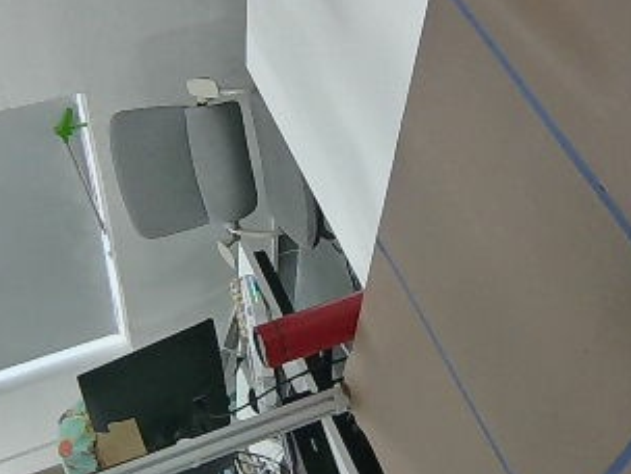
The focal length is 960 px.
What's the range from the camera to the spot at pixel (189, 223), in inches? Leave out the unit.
129
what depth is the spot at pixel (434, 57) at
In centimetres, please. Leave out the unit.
88
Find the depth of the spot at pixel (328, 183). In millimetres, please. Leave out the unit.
1586
